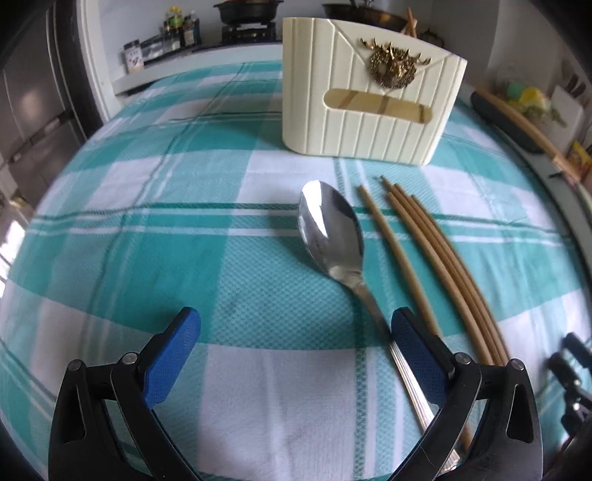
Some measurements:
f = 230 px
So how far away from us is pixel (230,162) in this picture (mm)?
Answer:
189 mm.
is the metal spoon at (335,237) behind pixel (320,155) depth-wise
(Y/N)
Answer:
N.
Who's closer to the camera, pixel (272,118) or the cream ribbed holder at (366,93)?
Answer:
The cream ribbed holder at (366,93).
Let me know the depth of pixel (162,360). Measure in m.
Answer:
0.068 m.
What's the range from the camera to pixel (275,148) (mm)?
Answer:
203 mm.
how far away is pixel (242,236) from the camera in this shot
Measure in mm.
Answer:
145 mm.
